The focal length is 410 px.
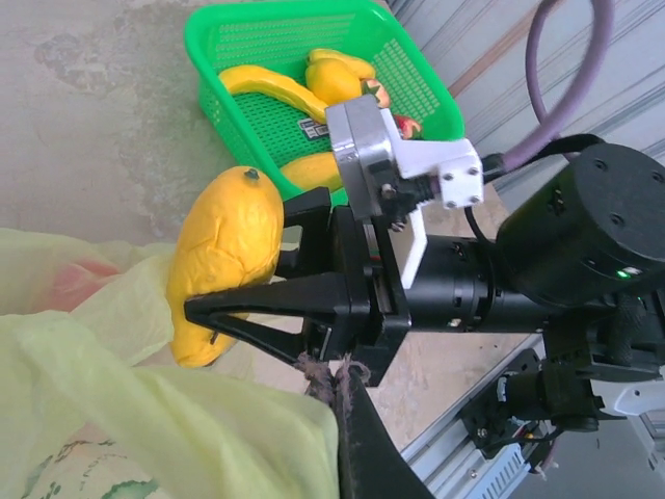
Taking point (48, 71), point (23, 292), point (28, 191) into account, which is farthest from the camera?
point (48, 71)

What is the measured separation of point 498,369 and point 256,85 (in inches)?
20.67

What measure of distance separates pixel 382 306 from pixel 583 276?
0.09 metres

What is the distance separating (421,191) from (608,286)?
9.2cm

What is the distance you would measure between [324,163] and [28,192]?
302mm

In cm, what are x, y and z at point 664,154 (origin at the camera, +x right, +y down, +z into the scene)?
(52.1, -14.3, 62.1)

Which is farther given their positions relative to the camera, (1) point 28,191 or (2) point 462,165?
(1) point 28,191

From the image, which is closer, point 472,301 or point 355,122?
point 355,122

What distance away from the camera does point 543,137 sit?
149 millimetres

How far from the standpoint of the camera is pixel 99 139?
1.390ft

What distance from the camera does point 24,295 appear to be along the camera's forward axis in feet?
0.98

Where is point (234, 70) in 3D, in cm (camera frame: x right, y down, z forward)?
(-11.9, -22.3, 51.0)

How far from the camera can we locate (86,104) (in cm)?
43.2

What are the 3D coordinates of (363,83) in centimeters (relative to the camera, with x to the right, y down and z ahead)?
(5.3, -24.6, 60.9)

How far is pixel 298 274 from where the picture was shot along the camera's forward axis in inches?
9.63

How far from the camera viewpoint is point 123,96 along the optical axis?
45.7 centimetres

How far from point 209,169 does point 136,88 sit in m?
0.13

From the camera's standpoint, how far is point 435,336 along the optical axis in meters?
0.56

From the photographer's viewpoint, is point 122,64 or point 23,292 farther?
point 122,64

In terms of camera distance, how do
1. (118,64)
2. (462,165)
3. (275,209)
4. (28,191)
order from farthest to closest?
1. (118,64)
2. (28,191)
3. (275,209)
4. (462,165)

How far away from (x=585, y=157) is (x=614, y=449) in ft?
2.31

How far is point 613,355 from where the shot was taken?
0.21 metres

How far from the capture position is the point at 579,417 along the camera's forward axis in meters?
0.46
